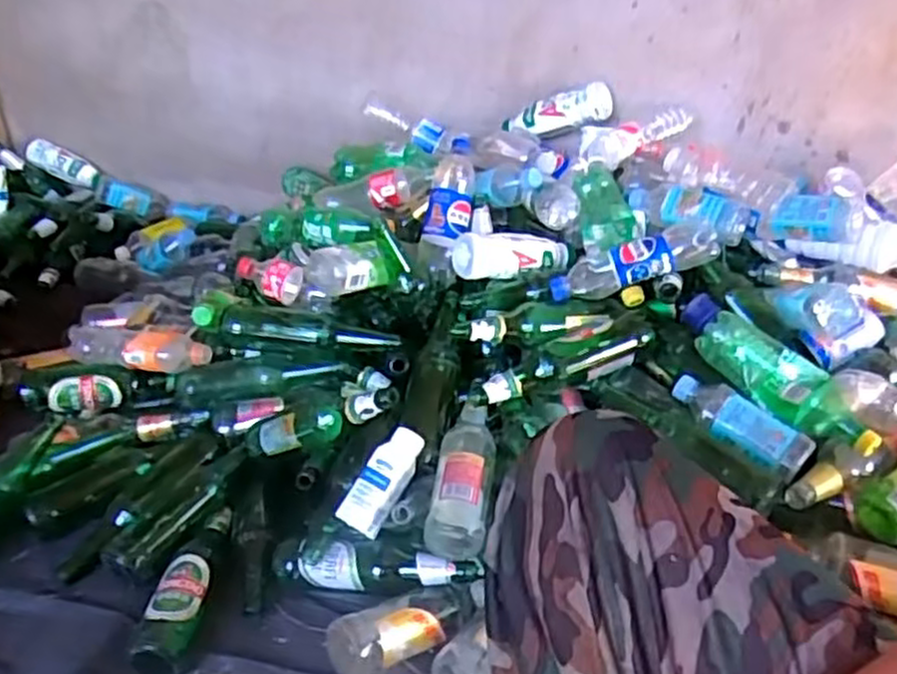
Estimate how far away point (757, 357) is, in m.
0.91
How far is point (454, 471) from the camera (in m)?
0.90
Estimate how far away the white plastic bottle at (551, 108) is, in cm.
130.1
